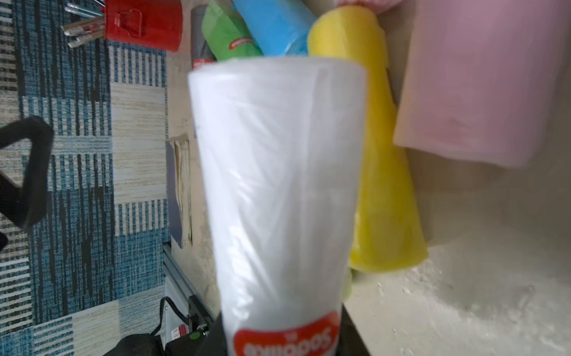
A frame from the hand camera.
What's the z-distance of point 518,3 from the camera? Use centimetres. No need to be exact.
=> 8 cm.
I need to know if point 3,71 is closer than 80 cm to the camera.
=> yes
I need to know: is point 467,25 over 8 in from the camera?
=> no
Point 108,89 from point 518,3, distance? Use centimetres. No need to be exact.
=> The distance is about 67 cm.
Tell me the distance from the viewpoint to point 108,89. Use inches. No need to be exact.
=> About 22 in from the camera.
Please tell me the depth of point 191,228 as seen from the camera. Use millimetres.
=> About 482 mm from the camera.
